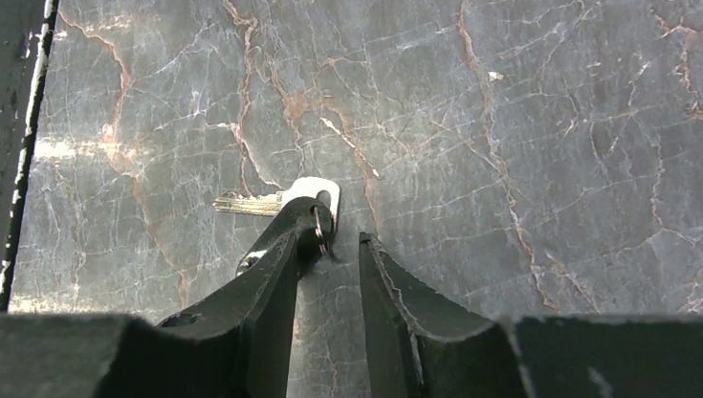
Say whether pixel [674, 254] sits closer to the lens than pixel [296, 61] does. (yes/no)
yes
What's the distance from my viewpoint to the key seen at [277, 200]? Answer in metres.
approximately 0.164 m
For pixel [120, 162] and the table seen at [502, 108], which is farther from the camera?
pixel [120, 162]
